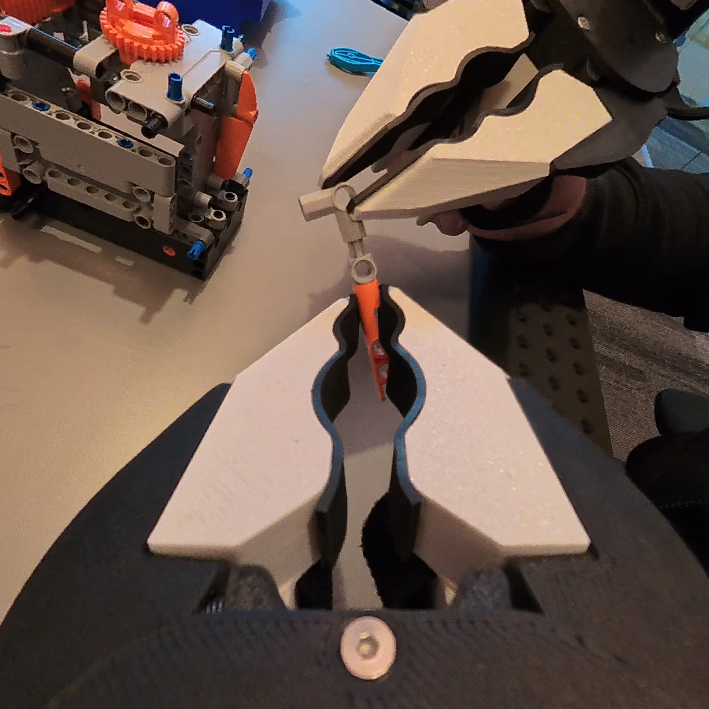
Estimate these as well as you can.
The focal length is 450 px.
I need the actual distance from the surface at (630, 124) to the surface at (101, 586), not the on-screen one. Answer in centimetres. It comes to 19.4 centimetres.
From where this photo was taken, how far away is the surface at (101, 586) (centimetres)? Its depth is about 6.1 centimetres.
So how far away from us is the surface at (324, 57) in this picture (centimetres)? 41.0 centimetres from the camera.
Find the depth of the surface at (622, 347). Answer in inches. The surface at (622, 347) sits about 61.8 inches away.
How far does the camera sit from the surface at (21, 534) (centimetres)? That's 16.9 centimetres.
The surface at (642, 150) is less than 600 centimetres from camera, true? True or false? true
